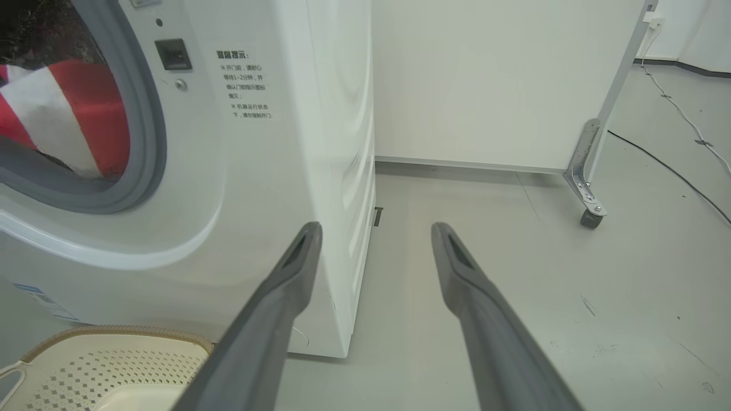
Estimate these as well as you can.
Q1. Is distance camera to the caster at (591, 219) smaller than 1000 millimetres?
A1. yes

Q2. Is distance camera to the white wall panel at (485, 85) smaller than 1000 millimetres?
A2. yes

Q3. Is distance camera to point (120, 248) smaller than 600 millimetres?
A3. yes

Q4. Is distance camera to point (476, 117) smaller than 400 millimetres?
A4. no

Q5. Is distance camera to point (262, 145) smaller than 130 millimetres?
A5. no

